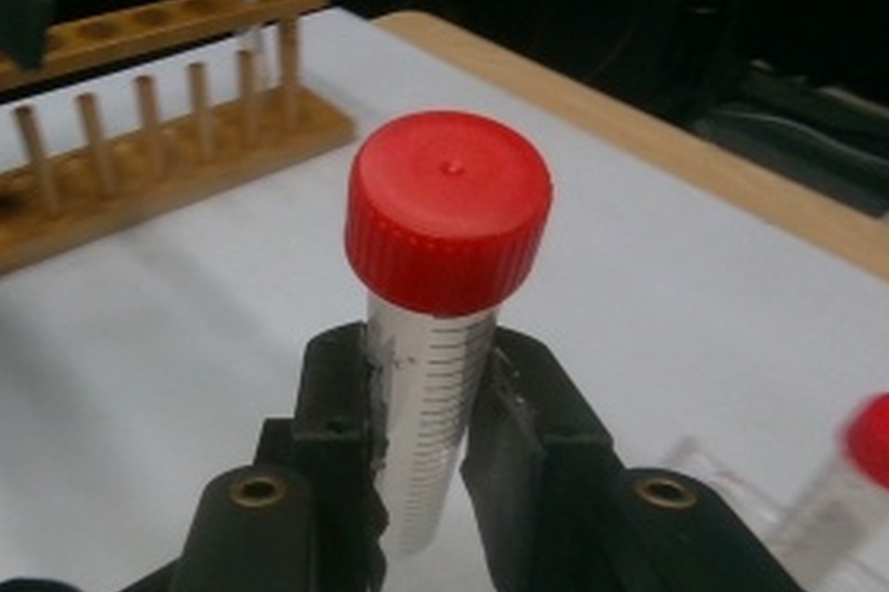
Side to side, the width of the red cap at pixel (450, 175) is about 17 millimeters.
Taking depth into account, the red cap at pixel (450, 175) and the wooden tube rack at pixel (26, 213) are 352 millimeters apart.
The camera's distance to the wooden tube rack at pixel (26, 213) comes out to 359 millimeters.
The red cap at pixel (450, 175) is at a depth of 61 millimeters.
